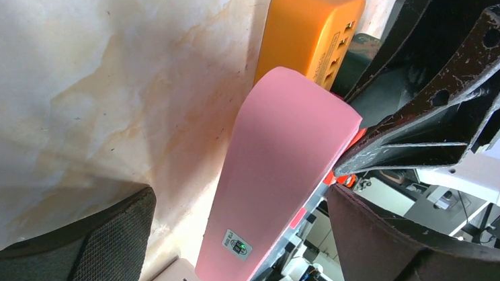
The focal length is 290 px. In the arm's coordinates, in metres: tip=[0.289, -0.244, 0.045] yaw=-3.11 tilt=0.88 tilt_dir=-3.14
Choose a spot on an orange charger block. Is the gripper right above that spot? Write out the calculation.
Orange charger block: at (313, 19)
Where the gripper would land: (191, 155)
Error right in the image ≈ 0.060 m
Error up in the image ≈ 0.064 m
Image right, in the arm's axes = (cos(yaw), sin(yaw)) = (cos(-3.11), sin(-3.11)) = (-1.000, -0.032)
Image up, in the arm's axes = (-sin(yaw), cos(yaw)) = (0.032, -1.000)
Move = error right · image right + error up · image up = 0.060 · (-1.000, -0.032) + 0.064 · (0.032, -1.000) = (-0.058, -0.066) m
Goal = tip + move = (0.289, -0.244) + (-0.058, -0.066) = (0.231, -0.310) m
Length of the move = √((-0.058)² + (-0.066)²) = 0.088 m
Lined up (within 0.02 m)? 0.088 ≥ 0.02, so no
